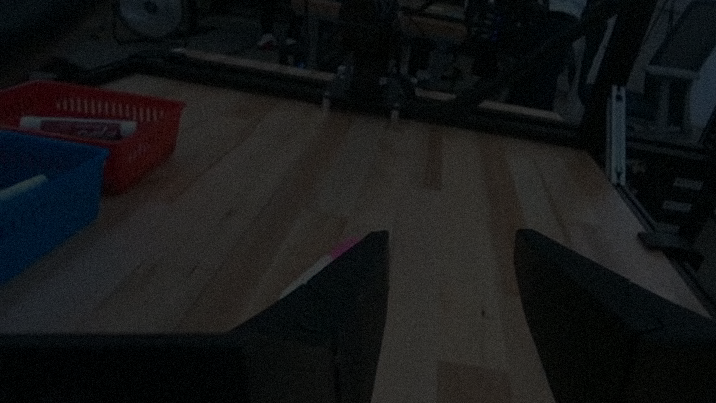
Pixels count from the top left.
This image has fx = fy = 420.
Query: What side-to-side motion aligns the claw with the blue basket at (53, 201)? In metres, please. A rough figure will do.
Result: left: 0.26 m
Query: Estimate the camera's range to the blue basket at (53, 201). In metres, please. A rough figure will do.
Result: about 0.28 m
